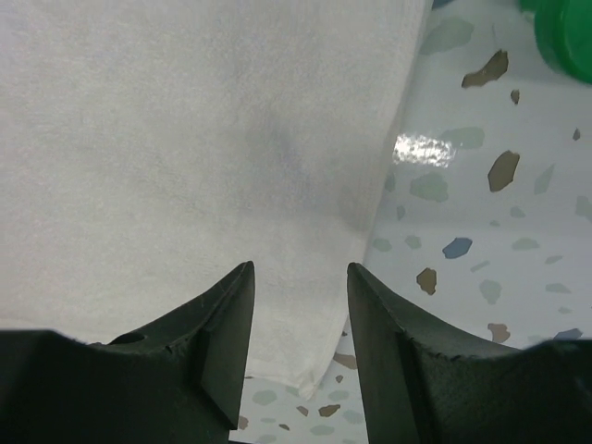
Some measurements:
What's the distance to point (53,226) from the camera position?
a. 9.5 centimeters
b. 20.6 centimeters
b

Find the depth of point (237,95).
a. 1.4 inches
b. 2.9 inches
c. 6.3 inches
c

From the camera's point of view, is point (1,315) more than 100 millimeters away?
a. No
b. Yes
b

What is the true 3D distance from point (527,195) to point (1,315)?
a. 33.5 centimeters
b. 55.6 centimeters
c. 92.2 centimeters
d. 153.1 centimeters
a

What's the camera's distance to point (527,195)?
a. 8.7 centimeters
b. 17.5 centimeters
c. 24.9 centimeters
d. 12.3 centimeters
b

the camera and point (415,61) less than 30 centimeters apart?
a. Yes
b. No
a

